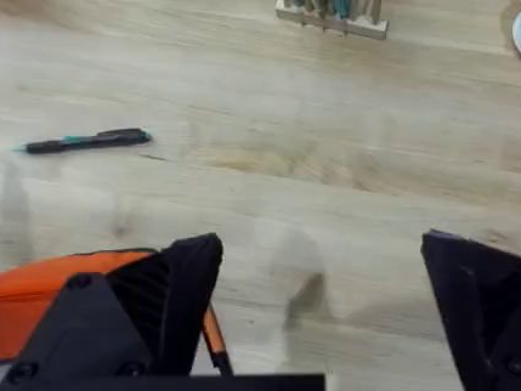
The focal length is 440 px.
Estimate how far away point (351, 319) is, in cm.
42.7
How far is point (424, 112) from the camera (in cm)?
47.9
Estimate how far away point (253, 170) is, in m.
0.467
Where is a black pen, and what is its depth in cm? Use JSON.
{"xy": [123, 137], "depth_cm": 47.1}
